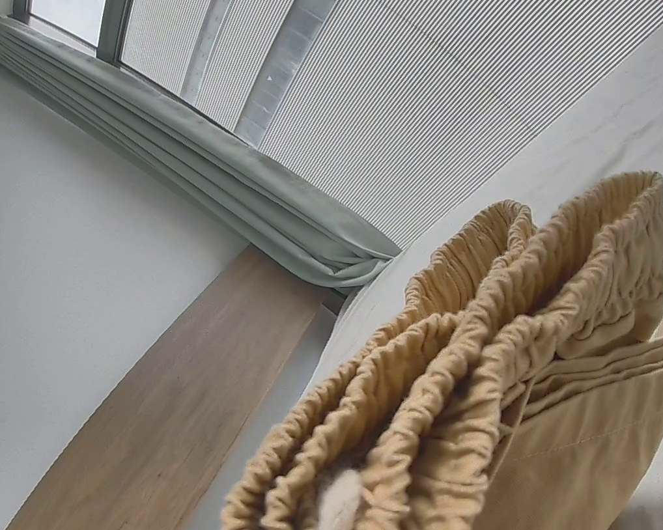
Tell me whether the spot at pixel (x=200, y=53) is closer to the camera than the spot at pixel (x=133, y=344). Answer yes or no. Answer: No
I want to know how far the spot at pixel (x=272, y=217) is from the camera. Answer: 129.0cm
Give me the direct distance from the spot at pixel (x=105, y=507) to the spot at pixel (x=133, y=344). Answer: 50.0cm
